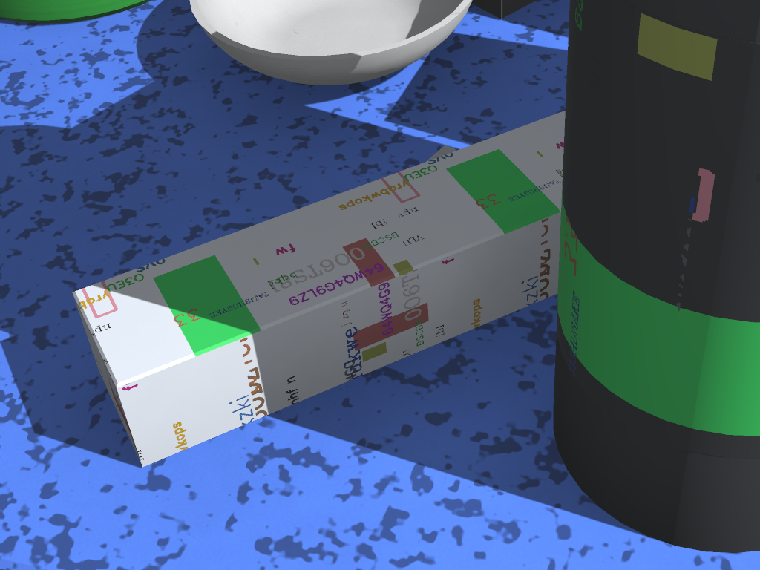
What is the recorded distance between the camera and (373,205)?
37.6 cm

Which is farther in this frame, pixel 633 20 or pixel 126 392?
pixel 126 392

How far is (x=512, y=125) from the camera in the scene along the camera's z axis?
462 millimetres

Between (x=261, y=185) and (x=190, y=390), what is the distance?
0.12 meters

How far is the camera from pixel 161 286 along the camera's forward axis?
35.6cm

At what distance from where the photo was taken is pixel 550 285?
388mm

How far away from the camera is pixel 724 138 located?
9.07 inches

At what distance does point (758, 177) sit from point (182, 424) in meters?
0.18

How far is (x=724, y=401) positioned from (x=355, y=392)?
12.5cm

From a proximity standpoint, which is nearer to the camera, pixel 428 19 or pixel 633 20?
pixel 633 20

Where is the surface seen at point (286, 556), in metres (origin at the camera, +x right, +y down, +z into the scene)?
(-0.026, 0.074, 0.327)

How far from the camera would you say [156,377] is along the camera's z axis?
0.33m

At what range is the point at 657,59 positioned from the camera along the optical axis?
0.23 metres

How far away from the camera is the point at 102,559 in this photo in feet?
1.08

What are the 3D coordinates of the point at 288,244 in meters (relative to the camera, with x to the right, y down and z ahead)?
(-0.028, -0.012, 0.365)

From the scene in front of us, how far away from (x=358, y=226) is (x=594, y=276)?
0.348 ft

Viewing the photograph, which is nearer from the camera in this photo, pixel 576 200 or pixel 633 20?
pixel 633 20
